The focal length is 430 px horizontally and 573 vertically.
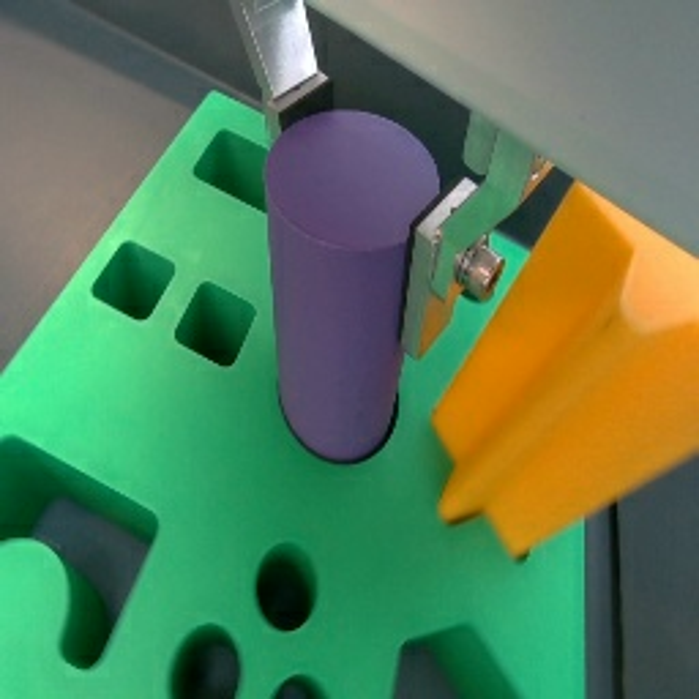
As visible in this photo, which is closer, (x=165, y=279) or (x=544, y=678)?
(x=544, y=678)

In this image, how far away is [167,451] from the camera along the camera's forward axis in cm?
15.7

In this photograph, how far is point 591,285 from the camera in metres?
0.108

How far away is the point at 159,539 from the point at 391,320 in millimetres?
97

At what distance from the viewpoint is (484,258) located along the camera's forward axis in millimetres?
107

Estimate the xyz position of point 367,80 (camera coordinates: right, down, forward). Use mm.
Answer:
(18, -144, 302)

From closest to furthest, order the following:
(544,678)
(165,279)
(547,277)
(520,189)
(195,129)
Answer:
(520,189)
(547,277)
(544,678)
(165,279)
(195,129)

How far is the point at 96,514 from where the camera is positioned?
186 millimetres

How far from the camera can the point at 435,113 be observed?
0.299 m

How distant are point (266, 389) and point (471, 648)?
0.110 m

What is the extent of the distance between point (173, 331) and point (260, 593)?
3.58 inches

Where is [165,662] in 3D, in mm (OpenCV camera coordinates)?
(-55, 73, 131)

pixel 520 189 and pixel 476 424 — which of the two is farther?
pixel 476 424

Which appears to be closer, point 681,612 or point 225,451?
point 225,451

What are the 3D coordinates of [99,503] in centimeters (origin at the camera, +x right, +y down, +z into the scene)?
(-9.9, 4.7, 17.3)

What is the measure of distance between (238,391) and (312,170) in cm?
8.2

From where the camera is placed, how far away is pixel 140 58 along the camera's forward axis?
324 mm

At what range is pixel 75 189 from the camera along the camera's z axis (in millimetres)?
261

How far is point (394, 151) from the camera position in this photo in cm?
12.4

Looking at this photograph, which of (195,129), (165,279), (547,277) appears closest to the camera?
(547,277)

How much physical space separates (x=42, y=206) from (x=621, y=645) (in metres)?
0.365

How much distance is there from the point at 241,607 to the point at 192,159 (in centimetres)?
16.7

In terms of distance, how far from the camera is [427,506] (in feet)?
0.553
